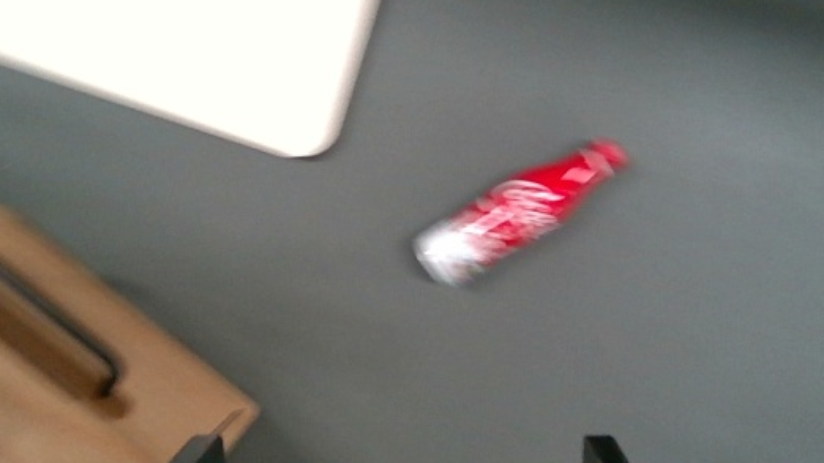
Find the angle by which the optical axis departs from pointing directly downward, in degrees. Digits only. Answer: 11
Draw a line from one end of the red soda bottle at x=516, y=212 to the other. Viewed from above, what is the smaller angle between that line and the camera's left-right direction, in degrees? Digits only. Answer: 34
